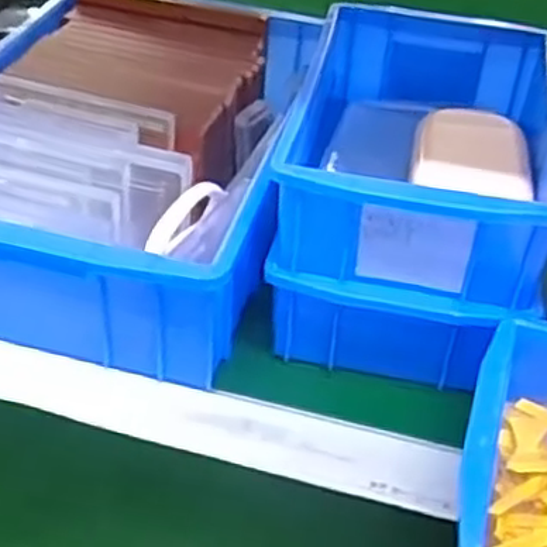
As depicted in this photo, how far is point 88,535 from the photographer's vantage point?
36.7 cm

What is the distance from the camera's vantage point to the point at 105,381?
43.5 centimetres

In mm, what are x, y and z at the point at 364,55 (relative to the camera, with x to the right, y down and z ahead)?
(55, -132, 530)

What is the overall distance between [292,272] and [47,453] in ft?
0.45

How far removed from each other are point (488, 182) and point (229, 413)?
0.553 ft

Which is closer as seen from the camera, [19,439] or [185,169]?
[19,439]

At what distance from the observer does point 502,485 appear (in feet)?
1.21

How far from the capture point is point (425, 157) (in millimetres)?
448

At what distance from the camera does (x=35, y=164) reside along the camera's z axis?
1.476 ft

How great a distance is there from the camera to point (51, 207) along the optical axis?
1.428 ft

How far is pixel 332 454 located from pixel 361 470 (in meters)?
0.01

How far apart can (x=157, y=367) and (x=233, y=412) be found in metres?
0.04

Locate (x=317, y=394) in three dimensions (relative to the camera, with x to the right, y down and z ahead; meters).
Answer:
(0.024, 0.065, 0.475)

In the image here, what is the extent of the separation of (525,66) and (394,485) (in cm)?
26.6

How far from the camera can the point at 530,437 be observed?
38.9 centimetres

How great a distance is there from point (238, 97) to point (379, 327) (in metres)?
0.19

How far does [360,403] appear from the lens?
18.39 inches

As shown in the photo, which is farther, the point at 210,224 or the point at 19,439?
the point at 210,224

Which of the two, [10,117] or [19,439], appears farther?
[10,117]

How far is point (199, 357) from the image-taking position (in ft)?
1.38

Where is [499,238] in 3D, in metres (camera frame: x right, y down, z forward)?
(0.099, -0.015, 0.384)
